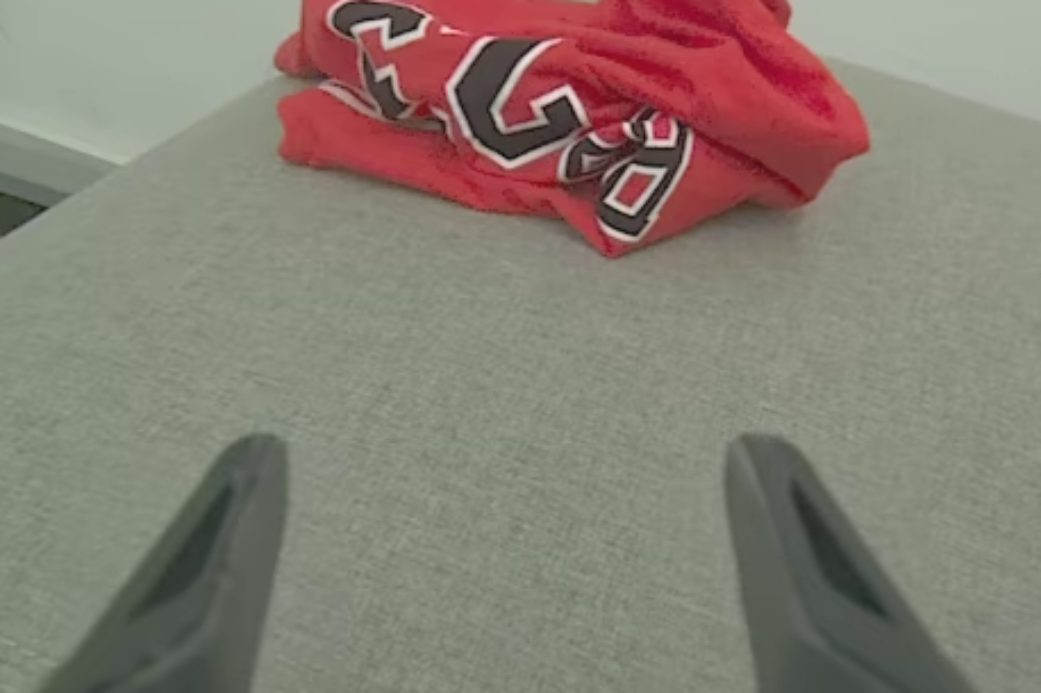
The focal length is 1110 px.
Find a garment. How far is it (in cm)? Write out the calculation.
Location: (562, 94)
Edges: (281, 105), (847, 89)
Span in the image = √((847 − 281)² + (105 − 89)²) = 566 px
True span ≈ 18.0 cm
Depth = focal length × true span ÷ span in the image = 1110 × 18.0 ÷ 566 = 35.3 cm
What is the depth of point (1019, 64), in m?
0.625
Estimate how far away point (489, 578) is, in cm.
25.0
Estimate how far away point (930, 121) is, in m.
0.457
